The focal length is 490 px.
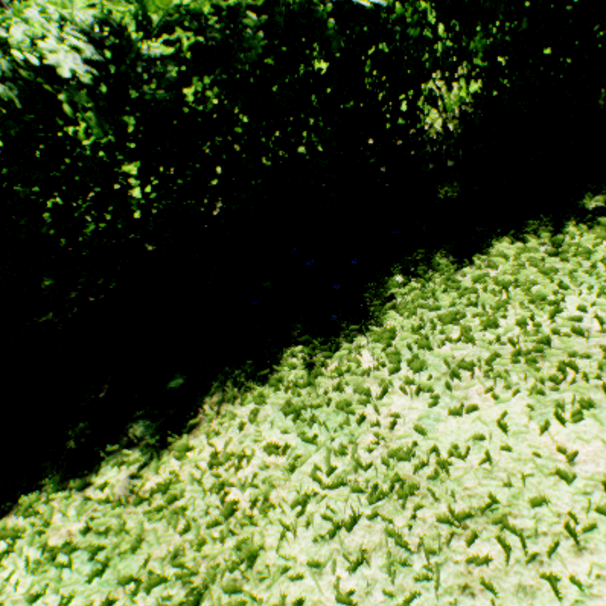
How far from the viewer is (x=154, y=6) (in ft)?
12.5

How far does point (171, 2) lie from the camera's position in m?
4.08

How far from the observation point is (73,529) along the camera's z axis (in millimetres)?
3224

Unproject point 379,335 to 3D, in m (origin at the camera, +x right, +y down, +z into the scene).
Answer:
(0.61, 0.25, 3.70)

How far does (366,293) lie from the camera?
4.13 meters

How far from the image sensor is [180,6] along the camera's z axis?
13.7 ft

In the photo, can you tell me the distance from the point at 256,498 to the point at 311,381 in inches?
34.6

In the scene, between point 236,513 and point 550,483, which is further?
point 236,513

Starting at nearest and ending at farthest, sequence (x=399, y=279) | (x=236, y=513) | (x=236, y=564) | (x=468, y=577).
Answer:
1. (x=468, y=577)
2. (x=236, y=564)
3. (x=236, y=513)
4. (x=399, y=279)

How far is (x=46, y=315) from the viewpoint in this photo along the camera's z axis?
5259 millimetres

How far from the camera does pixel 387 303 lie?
3.89 meters

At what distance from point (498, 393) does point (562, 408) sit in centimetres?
42

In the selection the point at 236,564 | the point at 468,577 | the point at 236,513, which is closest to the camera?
the point at 468,577

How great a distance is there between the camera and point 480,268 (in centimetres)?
412

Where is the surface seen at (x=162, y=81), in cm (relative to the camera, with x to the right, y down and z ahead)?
(-117, -190, 431)

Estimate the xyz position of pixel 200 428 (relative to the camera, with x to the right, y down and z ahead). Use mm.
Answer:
(-677, 863, 3541)

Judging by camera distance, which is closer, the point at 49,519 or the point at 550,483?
the point at 550,483

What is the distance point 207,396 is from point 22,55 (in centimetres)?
274

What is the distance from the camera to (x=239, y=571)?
8.88 feet

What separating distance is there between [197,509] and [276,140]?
3.43 m

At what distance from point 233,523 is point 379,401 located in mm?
1142

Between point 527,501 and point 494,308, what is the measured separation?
5.17 ft
